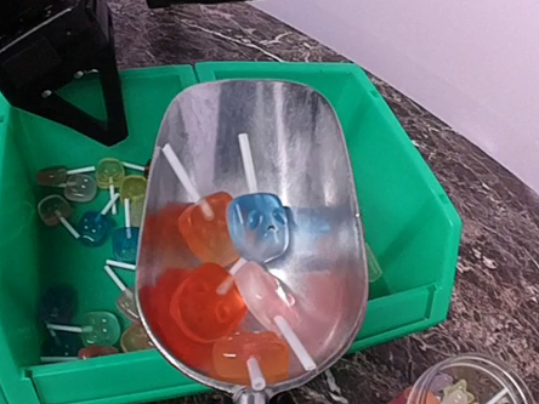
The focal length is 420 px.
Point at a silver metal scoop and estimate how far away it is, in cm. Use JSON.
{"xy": [287, 124], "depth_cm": 12.8}
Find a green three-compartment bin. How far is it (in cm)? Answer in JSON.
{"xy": [11, 257], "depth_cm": 17.6}
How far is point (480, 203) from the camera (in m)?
0.381
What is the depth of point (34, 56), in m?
0.164
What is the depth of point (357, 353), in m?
0.252
